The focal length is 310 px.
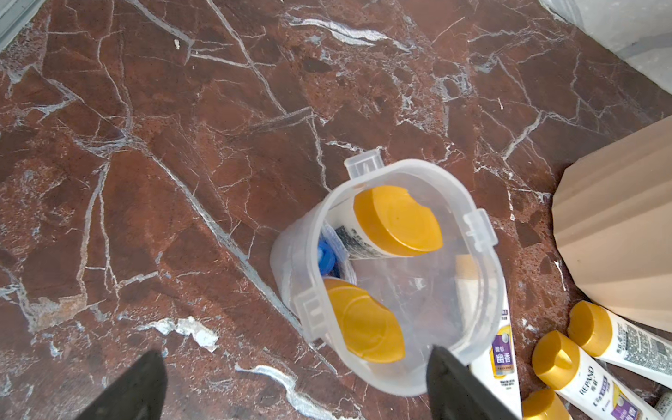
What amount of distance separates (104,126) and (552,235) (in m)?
0.419

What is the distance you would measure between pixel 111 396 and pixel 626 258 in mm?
351

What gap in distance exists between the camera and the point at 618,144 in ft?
1.029

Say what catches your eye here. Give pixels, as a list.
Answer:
- uncapped clear jar (490, 278)

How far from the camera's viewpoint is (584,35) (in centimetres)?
42.0

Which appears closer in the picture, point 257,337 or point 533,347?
point 257,337

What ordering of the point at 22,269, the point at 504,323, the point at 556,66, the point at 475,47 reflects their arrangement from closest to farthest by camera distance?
the point at 22,269
the point at 504,323
the point at 475,47
the point at 556,66

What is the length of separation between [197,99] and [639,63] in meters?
0.560

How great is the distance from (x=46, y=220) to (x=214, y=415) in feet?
0.564

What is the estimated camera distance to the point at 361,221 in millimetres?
150

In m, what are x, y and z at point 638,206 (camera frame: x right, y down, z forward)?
(0.224, -0.004, 0.268)

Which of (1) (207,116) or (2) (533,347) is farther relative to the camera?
(2) (533,347)

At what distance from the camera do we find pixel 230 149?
242mm

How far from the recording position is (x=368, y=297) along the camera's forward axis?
0.449ft

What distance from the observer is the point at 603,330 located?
1.031 ft

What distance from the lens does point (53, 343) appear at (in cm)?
18.4

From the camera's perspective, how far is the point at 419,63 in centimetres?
32.3

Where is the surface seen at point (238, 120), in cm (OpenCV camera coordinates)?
(-8.3, -7.1, 24.7)
